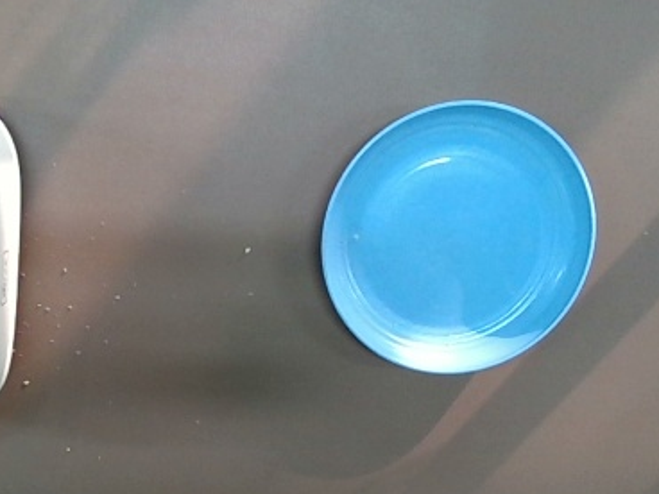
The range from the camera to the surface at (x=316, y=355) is 540mm.
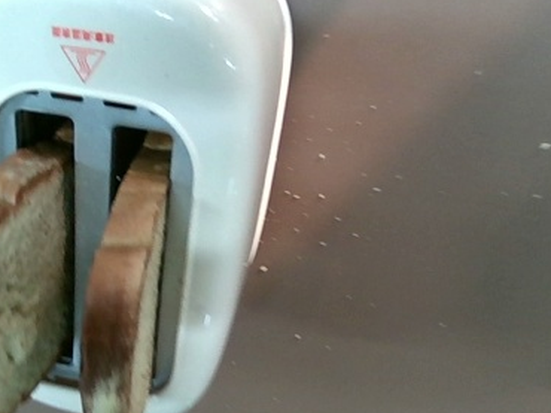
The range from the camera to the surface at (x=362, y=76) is 368mm.
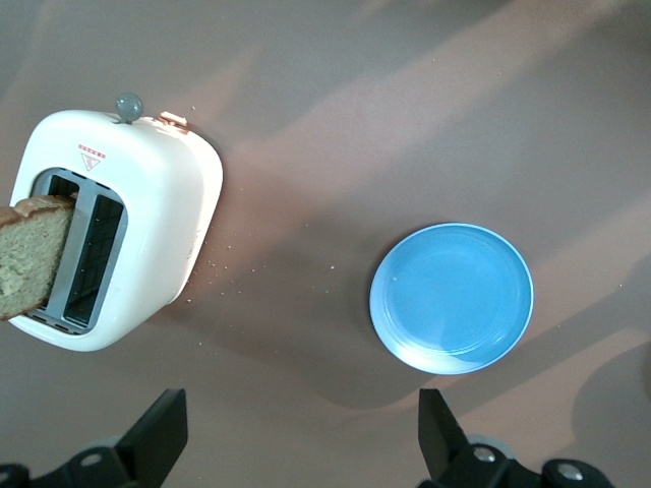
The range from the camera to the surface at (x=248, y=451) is 583mm.
